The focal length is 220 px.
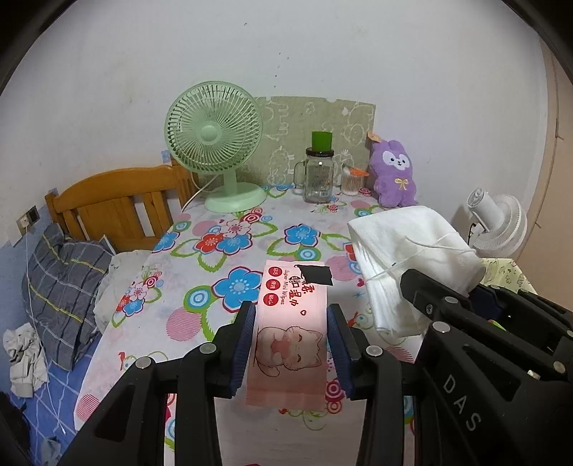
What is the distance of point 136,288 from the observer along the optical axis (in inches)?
12.66

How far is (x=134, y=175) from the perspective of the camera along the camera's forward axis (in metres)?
0.597

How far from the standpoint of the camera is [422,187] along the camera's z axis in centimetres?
67.4

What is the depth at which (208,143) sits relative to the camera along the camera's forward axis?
0.387 metres

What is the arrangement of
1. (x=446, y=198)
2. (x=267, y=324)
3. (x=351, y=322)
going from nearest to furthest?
(x=267, y=324) < (x=351, y=322) < (x=446, y=198)

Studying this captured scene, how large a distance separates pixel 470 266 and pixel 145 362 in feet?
0.529

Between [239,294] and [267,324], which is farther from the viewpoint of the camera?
[239,294]

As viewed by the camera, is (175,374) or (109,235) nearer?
(175,374)

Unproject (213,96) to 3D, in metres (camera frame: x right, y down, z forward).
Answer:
(-0.147, -0.303, 0.337)

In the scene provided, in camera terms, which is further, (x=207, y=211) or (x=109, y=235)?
(x=109, y=235)

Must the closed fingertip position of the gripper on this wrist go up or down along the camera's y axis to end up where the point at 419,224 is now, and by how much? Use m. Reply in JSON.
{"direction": "up", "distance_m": 0.052}

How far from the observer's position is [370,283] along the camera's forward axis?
128mm

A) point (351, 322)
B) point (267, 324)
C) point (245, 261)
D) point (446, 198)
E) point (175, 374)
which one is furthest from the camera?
point (446, 198)

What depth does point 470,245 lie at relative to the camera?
63.6 centimetres

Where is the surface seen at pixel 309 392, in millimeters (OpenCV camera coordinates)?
(10, 70, 92)

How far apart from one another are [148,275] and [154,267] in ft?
0.073

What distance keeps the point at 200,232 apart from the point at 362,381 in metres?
0.466

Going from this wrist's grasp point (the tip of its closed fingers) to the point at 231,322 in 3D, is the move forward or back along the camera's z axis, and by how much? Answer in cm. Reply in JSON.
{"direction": "forward", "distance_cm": 15.4}

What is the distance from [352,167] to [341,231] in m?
0.247

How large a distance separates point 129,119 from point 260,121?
0.529 metres

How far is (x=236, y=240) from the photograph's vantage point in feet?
1.445

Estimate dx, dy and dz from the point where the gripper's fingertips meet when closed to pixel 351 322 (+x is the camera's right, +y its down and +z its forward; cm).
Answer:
(8.6, 6.4, 15.1)

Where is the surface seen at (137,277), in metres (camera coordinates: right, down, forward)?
(-0.284, 0.051, 0.342)

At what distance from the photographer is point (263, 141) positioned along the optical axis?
60.2 cm

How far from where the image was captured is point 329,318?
11.0cm

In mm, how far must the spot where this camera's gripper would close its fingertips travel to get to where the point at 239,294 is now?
210

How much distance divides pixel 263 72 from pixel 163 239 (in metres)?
0.524
